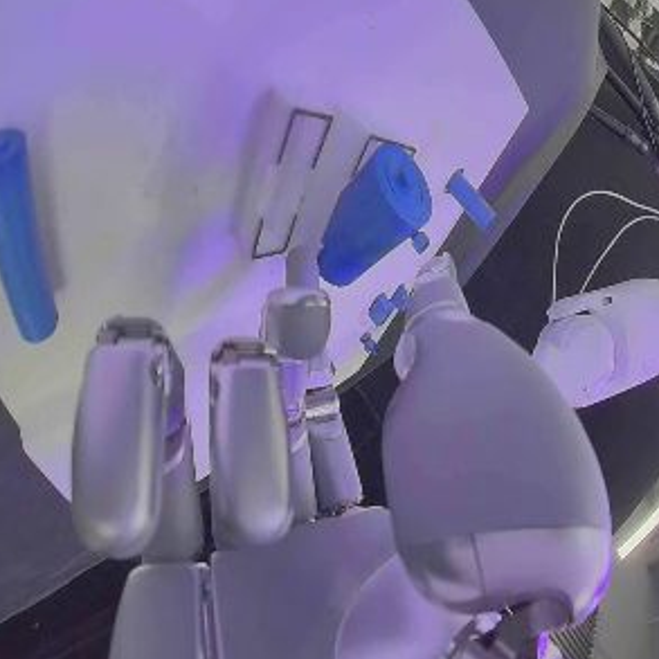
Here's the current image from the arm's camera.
[INFO] depth order the spot at pixel (536, 129) vs the spot at pixel (320, 217) - farther: spot at pixel (536, 129)
[INFO] the spot at pixel (563, 133) depth (from camera) (mm): 400
[INFO] the spot at pixel (360, 84) z-depth (mm): 110
[INFO] depth reading for the spot at pixel (349, 86) (mm): 108
[INFO] the spot at pixel (293, 115) depth from viewpoint (mm): 99
[INFO] the spot at pixel (624, 333) distance to camera (mm): 245
